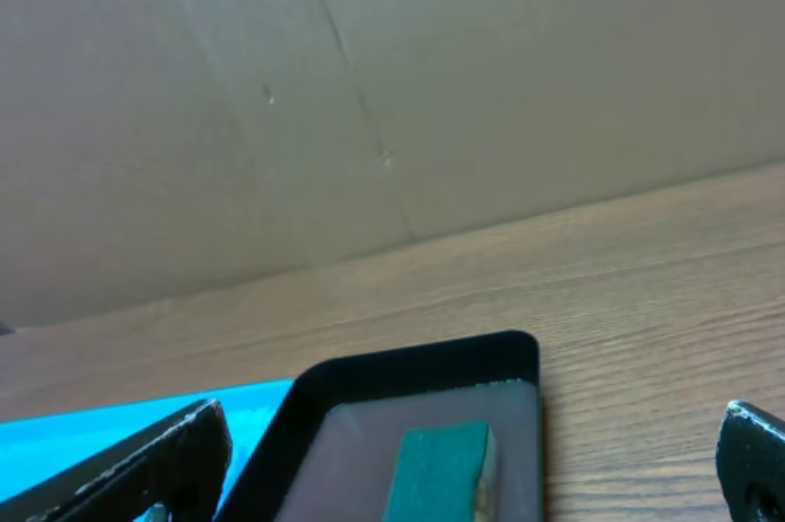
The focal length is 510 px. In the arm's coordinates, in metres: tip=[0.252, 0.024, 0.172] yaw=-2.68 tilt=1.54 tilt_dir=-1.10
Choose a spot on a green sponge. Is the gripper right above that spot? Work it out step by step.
Green sponge: pixel (445, 469)
Where the gripper would land: below the image
Gap right in the image ~ -0.061 m
Gap up in the image ~ 0.132 m
Image right, in the arm's axes = (cos(yaw), sin(yaw)) = (cos(-2.68), sin(-2.68)) = (-0.895, -0.445)
Image up, in the arm's axes = (-sin(yaw), cos(yaw)) = (0.445, -0.895)
Move = gap right * image right + gap up * image up = -0.061 * (-0.895, -0.445) + 0.132 * (0.445, -0.895) = (0.113, -0.091) m
Target = tip + move = (0.252, 0.024) + (0.113, -0.091) = (0.365, -0.067) m
Distance to move = sqrt(0.113**2 + (-0.091)**2) = 0.145 m
Lined up (within 0.02 m)? 0.145 >= 0.02, so no
